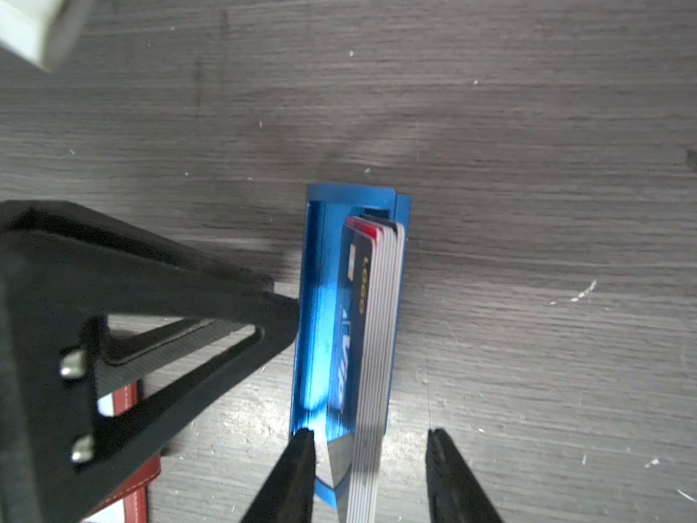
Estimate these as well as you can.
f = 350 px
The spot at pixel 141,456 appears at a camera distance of 10.6 cm.
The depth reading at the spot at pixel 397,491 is 16.7 cm.
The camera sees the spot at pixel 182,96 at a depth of 17.2 cm.
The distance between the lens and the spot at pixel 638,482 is 13.6 cm.
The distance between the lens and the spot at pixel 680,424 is 12.9 cm.
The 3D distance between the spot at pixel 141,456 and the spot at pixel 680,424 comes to 19.3 cm.
